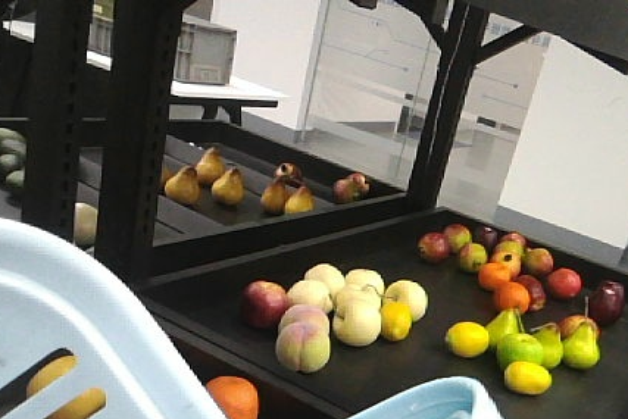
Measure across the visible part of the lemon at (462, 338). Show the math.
True size ~ 7.6 cm
Opposite edges: (446, 338), (489, 338)
Size in pixels = 489 - 446 = 43 px
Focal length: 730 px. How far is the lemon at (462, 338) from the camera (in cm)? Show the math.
Depth = focal length * true size / size in pixels = 730 * 7.6 / 43 = 129.0 cm
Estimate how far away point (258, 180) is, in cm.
213.0
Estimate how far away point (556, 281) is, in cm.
172.8
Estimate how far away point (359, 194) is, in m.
2.089
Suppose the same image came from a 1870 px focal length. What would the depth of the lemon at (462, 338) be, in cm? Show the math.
Depth = focal length * true size / size in pixels = 1870 * 7.6 / 43 = 330.5 cm
